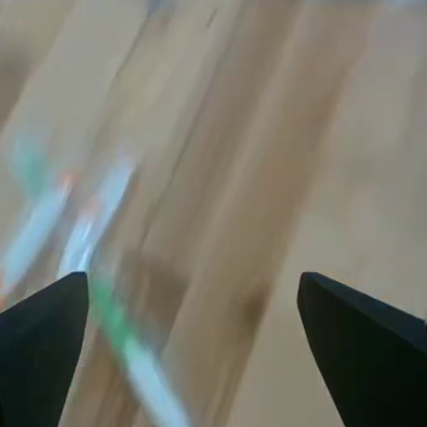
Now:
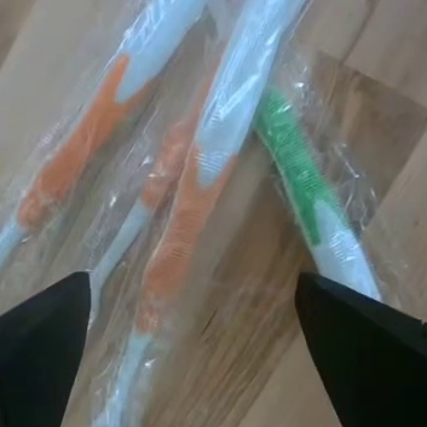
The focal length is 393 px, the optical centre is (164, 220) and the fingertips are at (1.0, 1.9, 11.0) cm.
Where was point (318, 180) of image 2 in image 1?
[127, 327]
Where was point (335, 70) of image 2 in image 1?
[134, 259]
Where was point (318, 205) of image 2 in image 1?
[127, 343]
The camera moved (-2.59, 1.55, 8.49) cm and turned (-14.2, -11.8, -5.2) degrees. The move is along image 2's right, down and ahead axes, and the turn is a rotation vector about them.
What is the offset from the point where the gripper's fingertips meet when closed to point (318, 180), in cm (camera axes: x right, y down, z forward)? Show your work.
Same point in image 1: (127, 327)
Lens distortion: small
Corrected for the turn = (127, 327) rotated by (14.2, 11.8, 5.2) degrees = (204, 227)
Shift in x = 204 − 318 = -114 px
Pixels from centre = 204 − 164 = 40 px
Depth = (focal length × move right − pixels from centre × move ahead) ÷ shift = (393 × (-2.59) − 40 × 8.49) ÷ (-114) = (-1017.87 − 339.6) ÷ (-114) = -1357.47 ÷ (-114) = 11.9 cm
Right of the camera = (x − centre x) × depth ÷ focal length = (318 − 164) × 11.9 ÷ 393 = 4.7 cm
Down from the camera = (y − centre y) × depth ÷ focal length = (180 − 220) × 11.9 ÷ 393 = -1.2 cm
Offset = (right, down, depth) − fingertips = (4.7, -1.2, 11.9) − (1.0, 1.9, 11.0) = (3.7, -3.1, 0.9) cm
Would closing now pinch that exact spot? no
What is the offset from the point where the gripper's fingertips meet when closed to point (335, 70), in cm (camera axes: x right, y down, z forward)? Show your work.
Same point in image 1: (134, 259)
Lens distortion: small
Corrected for the turn = (134, 259) rotated by (14.2, 11.8, 5.2) degrees = (217, 162)
Shift in x = 217 − 335 = -118 px
Pixels from centre = 217 − 164 = 53 px
Depth = (focal length × move right − pixels from centre × move ahead) ÷ shift = (393 × (-2.59) − 53 × 8.49) ÷ (-118) = (-1017.87 − 449.97) ÷ (-118) = -1467.84 ÷ (-118) = 12.4 cm
Right of the camera = (x − centre x) × depth ÷ focal length = (335 − 164) × 12.4 ÷ 393 = 5.4 cm
Down from the camera = (y − centre y) × depth ÷ focal length = (70 − 220) × 12.4 ÷ 393 = -4.7 cm
Offset = (right, down, depth) − fingertips = (5.4, -4.7, 12.4) − (1.0, 1.9, 11.0) = (4.4, -6.6, 1.4) cm
Would closing now pinch that exact spot? no
